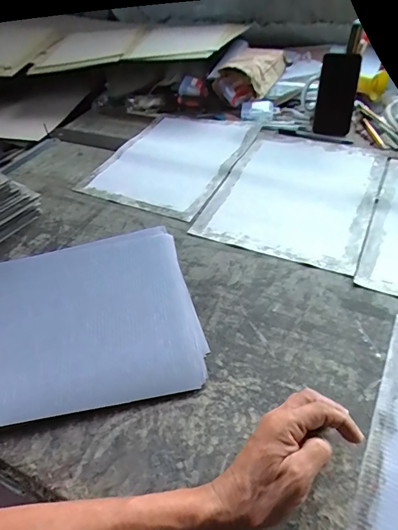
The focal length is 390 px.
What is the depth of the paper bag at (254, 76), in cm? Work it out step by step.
Edges: (216, 77), (280, 77)
Actual size ≈ 15.6 cm
Size in pixels = 280 - 216 = 64 px
Depth = focal length · actual size / size in pixels = 390 · 15.6 / 64 = 95.1 cm
